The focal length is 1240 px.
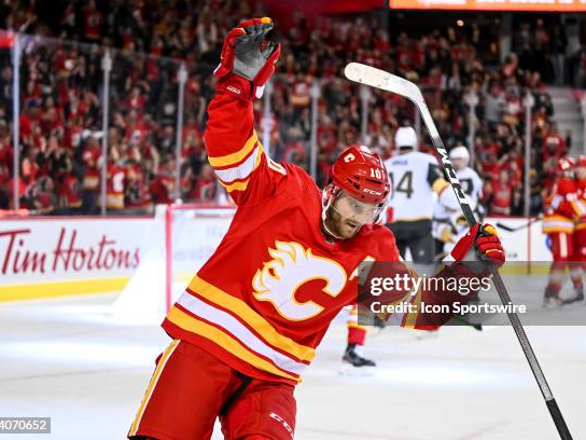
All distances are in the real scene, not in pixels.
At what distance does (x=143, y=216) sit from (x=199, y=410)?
961 centimetres

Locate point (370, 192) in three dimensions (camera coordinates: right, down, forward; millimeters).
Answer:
(204, -73, 3296)

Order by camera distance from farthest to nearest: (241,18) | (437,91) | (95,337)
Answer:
(241,18) > (437,91) > (95,337)

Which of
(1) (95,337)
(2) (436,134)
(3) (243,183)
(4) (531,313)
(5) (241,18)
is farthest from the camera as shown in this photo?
(5) (241,18)

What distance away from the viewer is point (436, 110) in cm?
1516

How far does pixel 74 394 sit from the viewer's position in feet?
20.0

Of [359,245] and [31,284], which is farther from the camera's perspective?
[31,284]

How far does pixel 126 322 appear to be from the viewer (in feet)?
31.5

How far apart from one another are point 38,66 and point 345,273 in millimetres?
8482

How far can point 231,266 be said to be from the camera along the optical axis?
3286mm

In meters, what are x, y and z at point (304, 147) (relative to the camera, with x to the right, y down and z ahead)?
(0.13, -0.83, 14.21)

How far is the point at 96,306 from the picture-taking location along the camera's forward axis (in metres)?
10.9

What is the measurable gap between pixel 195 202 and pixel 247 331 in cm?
1002

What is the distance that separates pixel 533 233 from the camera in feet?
48.5

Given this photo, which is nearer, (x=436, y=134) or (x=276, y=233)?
(x=276, y=233)

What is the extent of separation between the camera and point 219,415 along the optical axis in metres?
3.32

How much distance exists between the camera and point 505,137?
15.2 metres

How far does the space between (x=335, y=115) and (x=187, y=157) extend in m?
2.18

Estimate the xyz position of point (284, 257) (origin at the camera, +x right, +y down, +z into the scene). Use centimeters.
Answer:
(-2, 10, 331)

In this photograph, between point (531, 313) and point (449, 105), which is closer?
point (531, 313)

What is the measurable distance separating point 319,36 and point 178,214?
1019 cm

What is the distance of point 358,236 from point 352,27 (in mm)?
17137

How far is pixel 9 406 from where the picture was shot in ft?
18.7
